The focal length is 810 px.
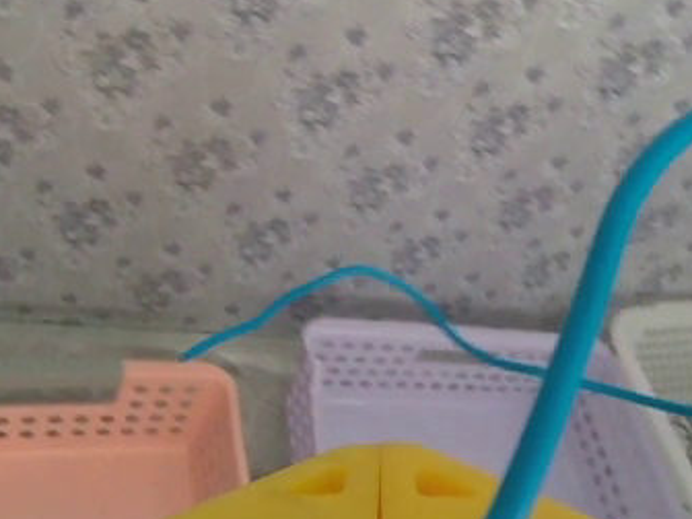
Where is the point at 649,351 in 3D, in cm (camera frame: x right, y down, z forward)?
(25.1, 7.5, 66.8)

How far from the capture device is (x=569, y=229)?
23.72 inches

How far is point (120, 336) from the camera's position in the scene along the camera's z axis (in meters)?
0.591

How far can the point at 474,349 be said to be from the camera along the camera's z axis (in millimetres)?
587

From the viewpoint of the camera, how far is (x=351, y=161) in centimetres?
50.7

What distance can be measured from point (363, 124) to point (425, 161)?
5.6 centimetres

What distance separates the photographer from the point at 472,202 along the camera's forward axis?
0.559 metres

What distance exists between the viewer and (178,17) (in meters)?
0.403

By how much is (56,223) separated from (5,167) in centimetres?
5.5

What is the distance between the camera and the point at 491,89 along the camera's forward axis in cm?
47.7

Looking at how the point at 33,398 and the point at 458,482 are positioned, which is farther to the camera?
the point at 33,398

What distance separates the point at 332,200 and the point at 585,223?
20.1 centimetres

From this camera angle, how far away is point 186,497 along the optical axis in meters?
0.524

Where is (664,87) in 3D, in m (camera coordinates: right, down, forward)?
(0.202, -0.109, 0.499)

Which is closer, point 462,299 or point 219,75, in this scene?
point 219,75

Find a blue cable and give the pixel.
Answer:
[606,287]

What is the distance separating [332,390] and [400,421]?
60 millimetres

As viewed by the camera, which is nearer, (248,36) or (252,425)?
(248,36)
